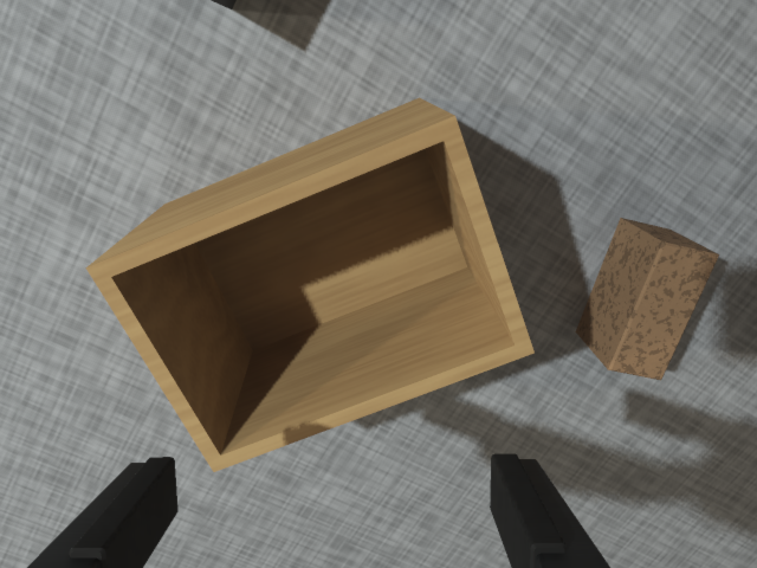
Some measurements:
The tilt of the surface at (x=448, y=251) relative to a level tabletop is 0°.
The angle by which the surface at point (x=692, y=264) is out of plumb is 90°.
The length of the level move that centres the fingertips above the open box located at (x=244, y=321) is 22 millimetres.
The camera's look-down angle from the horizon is 69°.
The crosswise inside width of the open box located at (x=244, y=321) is 63 millimetres.
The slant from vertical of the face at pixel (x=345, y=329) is 0°.
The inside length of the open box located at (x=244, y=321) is 95 millimetres.
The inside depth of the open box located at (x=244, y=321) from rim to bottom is 69 millimetres.
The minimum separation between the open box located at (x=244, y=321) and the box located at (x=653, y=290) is 49 millimetres.
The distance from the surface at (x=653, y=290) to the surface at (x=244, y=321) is 157 millimetres.
